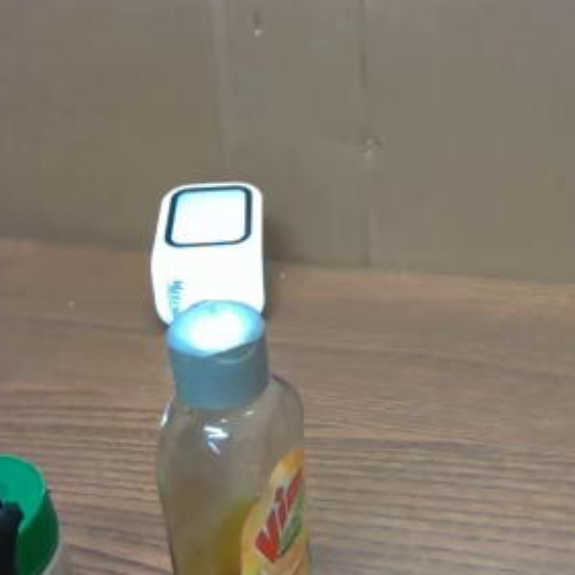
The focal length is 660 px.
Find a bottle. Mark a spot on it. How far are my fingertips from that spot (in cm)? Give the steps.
Where the fingertips would meet: pixel (362, 531), depth ≈ 9.5 cm
Bottle: pixel (231, 451), depth ≈ 21.1 cm
Ahead = object depth − fingertip depth = 21.1 − 9.5 = 11.6 cm
Right of the fingertips ≈ -4.2 cm
Down from the fingertips ≈ 1.7 cm
Straight-line distance = √(ahead² + right² + down²) = √(11.6² + (-4.2)² + 1.7²) = 12.5 cm
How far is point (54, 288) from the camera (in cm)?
63.4
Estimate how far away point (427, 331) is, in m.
0.541
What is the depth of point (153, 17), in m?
0.618
